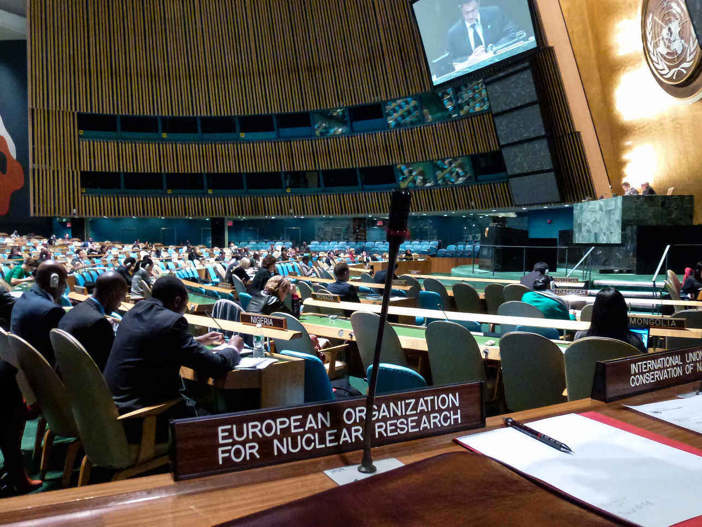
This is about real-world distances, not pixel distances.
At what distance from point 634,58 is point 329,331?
12236mm

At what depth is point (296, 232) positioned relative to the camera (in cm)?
2384

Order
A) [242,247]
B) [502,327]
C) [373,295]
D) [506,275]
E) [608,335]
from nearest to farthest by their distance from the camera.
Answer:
[608,335]
[502,327]
[373,295]
[506,275]
[242,247]

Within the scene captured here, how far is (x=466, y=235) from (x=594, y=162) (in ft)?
23.1

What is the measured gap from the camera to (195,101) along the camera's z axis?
2136 cm

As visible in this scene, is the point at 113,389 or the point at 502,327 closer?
the point at 113,389

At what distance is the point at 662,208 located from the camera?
10160 mm

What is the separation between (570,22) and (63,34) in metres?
19.2

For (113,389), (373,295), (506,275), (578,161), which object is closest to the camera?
(113,389)

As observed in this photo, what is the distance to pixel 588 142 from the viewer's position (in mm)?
13931

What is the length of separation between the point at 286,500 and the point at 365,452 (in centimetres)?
16

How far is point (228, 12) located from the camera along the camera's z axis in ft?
67.0

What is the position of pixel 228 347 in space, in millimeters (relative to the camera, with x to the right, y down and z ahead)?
(-655, 447, 2595)

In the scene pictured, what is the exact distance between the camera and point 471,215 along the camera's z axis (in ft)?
66.2

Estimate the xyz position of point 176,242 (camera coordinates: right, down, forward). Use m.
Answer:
(-8.68, -1.02, 24.11)

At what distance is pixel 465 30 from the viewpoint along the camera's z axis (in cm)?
1467

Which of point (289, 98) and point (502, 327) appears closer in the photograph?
point (502, 327)

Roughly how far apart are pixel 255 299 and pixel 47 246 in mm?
13261

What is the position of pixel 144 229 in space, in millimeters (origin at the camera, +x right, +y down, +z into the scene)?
(-10019, -1657, 23575)

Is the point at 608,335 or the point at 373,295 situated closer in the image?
the point at 608,335

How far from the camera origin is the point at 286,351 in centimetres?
294

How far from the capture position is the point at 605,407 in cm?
120

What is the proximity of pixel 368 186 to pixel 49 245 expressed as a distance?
12.1 m
